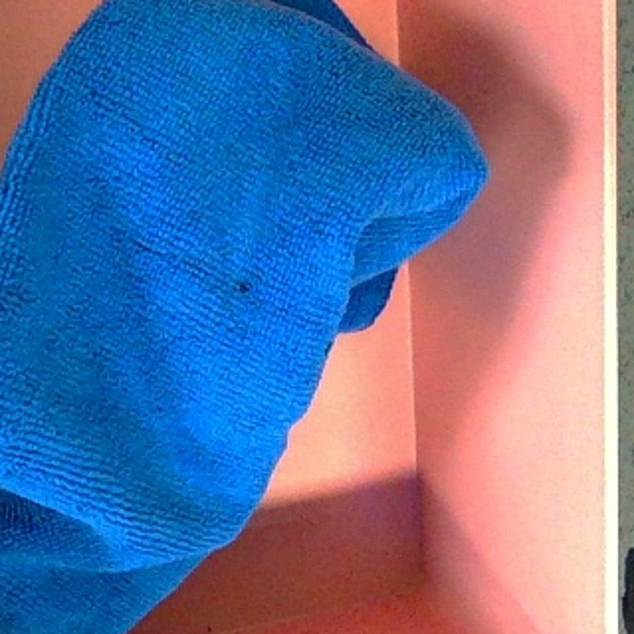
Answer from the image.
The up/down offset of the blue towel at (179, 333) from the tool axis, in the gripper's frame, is 2 cm down.
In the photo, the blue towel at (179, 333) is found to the left of the gripper.
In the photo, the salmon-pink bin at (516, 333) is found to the right of the gripper.
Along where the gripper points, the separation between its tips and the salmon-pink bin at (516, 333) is 16 cm.
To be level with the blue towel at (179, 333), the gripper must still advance 11 cm.
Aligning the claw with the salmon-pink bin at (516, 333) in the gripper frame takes 9 cm to the right and 5 cm down.
